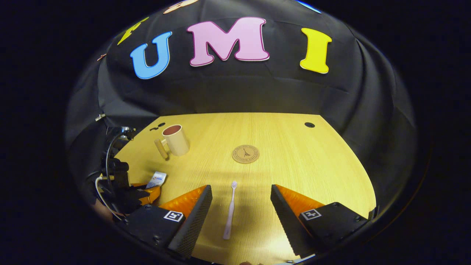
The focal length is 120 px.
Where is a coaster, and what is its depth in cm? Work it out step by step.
Position in the image: (245, 154)
Endpoints: (232, 154), (259, 154)
Span in the image = 259 - 232 = 27 px
Physical span ≈ 8.8 cm
Distance from the camera = focal length × physical span / span in the image = 120 × 8.8 / 27 = 39.1 cm
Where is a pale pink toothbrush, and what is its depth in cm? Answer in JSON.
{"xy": [230, 209], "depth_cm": 21.7}
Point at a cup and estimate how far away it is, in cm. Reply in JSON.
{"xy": [175, 140], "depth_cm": 34.6}
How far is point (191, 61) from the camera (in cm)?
42.2
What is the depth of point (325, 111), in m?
0.540
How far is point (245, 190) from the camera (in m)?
0.266
